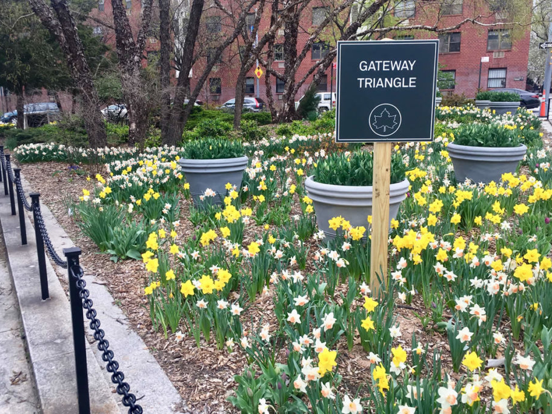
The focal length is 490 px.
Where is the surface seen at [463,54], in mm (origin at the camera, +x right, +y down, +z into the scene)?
(15732, -12741, 41396)

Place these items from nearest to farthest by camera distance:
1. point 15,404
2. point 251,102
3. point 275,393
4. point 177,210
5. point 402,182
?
point 275,393 < point 15,404 < point 402,182 < point 177,210 < point 251,102

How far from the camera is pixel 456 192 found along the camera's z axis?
4.94m

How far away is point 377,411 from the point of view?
216cm

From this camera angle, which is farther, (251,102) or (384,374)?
(251,102)

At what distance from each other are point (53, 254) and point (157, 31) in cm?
2817

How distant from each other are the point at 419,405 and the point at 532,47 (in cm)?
6672

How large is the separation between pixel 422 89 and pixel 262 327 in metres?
1.96

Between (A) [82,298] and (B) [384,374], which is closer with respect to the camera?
(B) [384,374]

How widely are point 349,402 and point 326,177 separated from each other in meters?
3.09

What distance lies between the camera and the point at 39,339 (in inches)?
139

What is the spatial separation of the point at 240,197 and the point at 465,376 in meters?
4.40

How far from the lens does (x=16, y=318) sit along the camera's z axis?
415cm

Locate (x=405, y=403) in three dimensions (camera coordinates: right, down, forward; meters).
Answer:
(0.57, 0.87, 2.18)

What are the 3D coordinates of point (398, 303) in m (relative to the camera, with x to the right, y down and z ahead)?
(0.90, 0.71, 3.62)

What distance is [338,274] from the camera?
3.66 meters

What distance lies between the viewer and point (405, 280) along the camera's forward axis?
350cm

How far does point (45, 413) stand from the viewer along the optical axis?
2.73m

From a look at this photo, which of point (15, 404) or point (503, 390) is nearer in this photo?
point (503, 390)

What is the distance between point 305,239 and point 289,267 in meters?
0.66

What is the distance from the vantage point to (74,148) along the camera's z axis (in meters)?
11.9

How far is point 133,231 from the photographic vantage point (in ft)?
16.7

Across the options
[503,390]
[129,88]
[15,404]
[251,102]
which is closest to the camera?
[503,390]
